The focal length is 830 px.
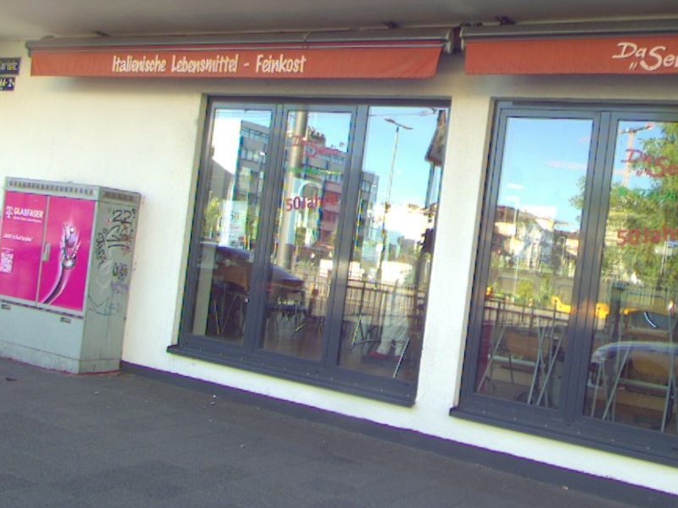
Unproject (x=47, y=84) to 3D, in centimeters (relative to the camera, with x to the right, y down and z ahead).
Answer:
(-312, -176, 934)

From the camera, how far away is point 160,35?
27.7 feet

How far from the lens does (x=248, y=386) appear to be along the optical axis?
7.48 metres

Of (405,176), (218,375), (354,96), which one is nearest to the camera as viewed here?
(354,96)

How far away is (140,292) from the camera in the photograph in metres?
8.34

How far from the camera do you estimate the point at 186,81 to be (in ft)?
26.5

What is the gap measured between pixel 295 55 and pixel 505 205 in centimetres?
210

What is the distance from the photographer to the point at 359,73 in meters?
6.62

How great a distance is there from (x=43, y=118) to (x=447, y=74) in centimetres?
489

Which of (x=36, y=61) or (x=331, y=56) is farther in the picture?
(x=36, y=61)

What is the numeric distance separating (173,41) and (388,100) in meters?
2.13

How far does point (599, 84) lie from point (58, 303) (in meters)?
5.34

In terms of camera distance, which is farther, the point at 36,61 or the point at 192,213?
the point at 36,61

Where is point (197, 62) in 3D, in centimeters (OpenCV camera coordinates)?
(-125, -165, 762)

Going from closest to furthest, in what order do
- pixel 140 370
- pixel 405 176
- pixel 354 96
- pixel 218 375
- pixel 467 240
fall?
pixel 467 240
pixel 354 96
pixel 218 375
pixel 140 370
pixel 405 176

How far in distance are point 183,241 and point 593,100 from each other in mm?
4057

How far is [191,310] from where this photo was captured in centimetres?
807

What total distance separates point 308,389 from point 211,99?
9.39ft

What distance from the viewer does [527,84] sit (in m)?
6.19

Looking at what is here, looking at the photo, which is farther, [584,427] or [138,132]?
[138,132]

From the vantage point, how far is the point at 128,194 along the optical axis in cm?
828

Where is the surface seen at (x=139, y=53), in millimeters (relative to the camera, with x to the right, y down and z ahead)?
(-1841, -1802, 7998)

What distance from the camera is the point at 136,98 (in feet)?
28.1
